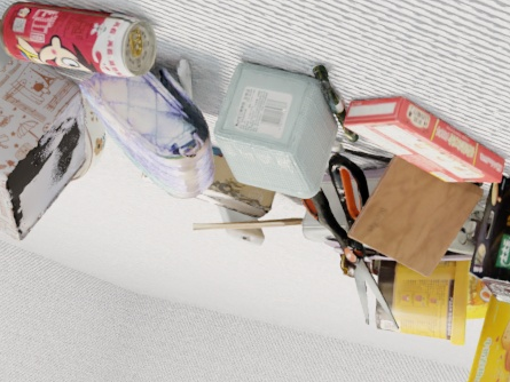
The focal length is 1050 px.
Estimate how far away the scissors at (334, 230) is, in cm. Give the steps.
Edges: (335, 153), (394, 331)
Real span across the line of sight ≈ 20.7 cm
Apparent span = √((394 − 335)² + (331 − 153)²) = 188 px
Depth = focal length × real span / apparent span = 1050 × 20.7 / 188 = 115.6 cm
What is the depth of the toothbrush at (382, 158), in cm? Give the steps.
Edges: (340, 143), (483, 185)
Real span across the line of sight ≈ 15.7 cm
Apparent span = √((483 − 340)² + (185 − 143)²) = 149 px
Depth = focal length × real span / apparent span = 1050 × 15.7 / 149 = 110.6 cm
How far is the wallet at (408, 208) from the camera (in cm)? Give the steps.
Edges: (473, 183), (418, 273)
Real span across the line of sight ≈ 11.0 cm
Apparent span = √((473 − 418)² + (273 − 183)²) = 105 px
Depth = focal length × real span / apparent span = 1050 × 11.0 / 105 = 110.0 cm
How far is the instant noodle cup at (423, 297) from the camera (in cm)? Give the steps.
Edges: (379, 288), (467, 288)
Real span across the line of sight ≈ 11.2 cm
Apparent span = 467 − 379 = 88 px
Depth = focal length × real span / apparent span = 1050 × 11.2 / 88 = 133.6 cm
